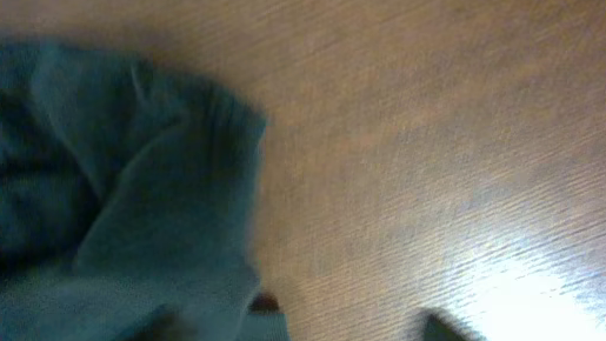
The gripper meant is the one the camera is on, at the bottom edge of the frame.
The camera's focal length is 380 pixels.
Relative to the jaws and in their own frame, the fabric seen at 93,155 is 10.2 cm to the left, 0.7 cm up and 10.2 cm forward.
